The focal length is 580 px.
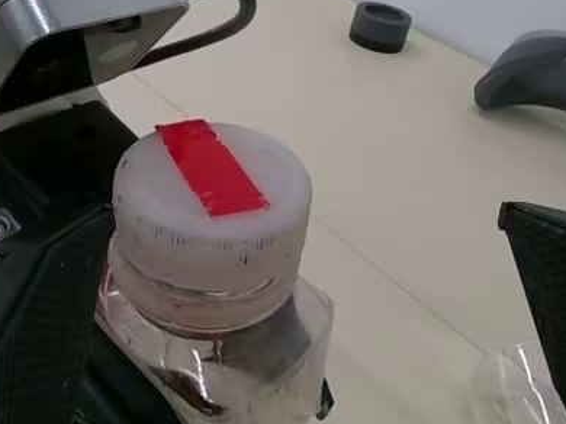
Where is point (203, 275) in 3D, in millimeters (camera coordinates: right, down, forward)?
(-14, 11, 101)

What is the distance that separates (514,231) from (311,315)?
0.153 ft

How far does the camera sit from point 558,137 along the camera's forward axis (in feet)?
1.868

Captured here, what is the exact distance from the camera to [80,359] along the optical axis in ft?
0.271

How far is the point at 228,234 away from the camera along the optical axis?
0.320ft

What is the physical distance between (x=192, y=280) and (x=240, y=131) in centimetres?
3.5

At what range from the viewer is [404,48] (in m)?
0.668

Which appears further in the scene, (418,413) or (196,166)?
(418,413)

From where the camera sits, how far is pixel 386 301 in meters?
0.347

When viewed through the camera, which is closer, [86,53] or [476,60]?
[86,53]

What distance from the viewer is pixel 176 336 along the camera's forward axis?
112 mm

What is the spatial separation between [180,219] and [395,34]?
1.941 ft

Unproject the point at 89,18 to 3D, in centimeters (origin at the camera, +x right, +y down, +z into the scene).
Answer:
(-3.5, -3.5, 9.9)

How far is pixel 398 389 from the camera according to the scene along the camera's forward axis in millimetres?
301

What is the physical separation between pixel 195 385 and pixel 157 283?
2.3 cm

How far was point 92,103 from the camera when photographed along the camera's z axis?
0.159m

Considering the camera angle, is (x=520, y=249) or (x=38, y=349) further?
(x=520, y=249)

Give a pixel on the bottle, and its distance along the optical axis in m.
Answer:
(208, 299), 0.105 m
